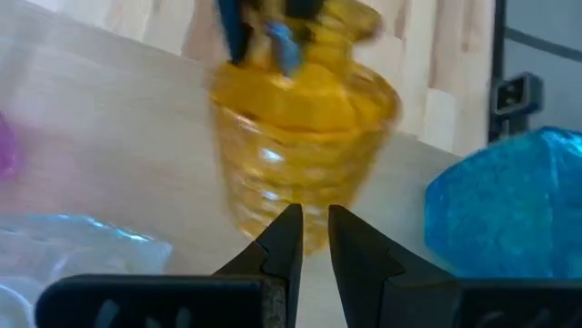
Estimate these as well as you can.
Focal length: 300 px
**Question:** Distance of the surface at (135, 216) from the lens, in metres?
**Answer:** 0.163 m

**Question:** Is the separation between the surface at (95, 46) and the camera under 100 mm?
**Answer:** no

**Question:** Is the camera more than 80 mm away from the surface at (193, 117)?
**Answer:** yes

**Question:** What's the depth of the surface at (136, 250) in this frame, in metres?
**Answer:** 0.157 m

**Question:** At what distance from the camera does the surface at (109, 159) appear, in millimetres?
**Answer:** 164 mm

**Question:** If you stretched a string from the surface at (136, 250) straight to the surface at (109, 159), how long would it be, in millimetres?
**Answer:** 53 mm

